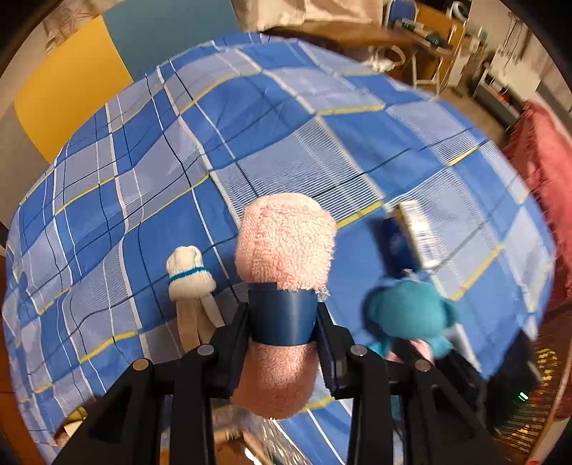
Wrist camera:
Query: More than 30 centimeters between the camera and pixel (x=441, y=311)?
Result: Nope
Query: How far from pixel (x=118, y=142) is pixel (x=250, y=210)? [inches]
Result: 18.7 inches
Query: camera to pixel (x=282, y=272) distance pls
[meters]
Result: 0.101 meters
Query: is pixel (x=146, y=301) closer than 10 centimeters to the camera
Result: Nope
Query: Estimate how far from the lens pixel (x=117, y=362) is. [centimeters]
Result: 19.7 centimeters
